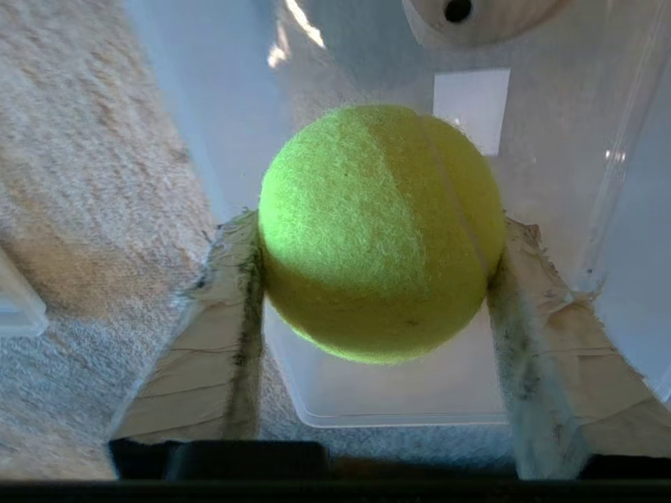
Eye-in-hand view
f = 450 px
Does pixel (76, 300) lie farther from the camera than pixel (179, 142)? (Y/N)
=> Y
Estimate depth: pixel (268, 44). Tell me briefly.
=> From where the picture was taken, pixel (268, 44) is about 0.181 metres away.
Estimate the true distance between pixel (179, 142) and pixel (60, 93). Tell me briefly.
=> From pixel (179, 142) to pixel (60, 93) it is 0.055 metres.
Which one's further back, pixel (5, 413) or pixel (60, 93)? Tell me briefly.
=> Depth comparison of pixel (5, 413) and pixel (60, 93): the farther is pixel (5, 413).
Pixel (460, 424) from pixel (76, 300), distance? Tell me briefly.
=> distance from pixel (460, 424) to pixel (76, 300) is roughly 0.314 metres
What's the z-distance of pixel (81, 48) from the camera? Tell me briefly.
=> The range from the camera to pixel (81, 48) is 0.187 metres.
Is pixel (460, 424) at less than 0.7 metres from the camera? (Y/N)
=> Y
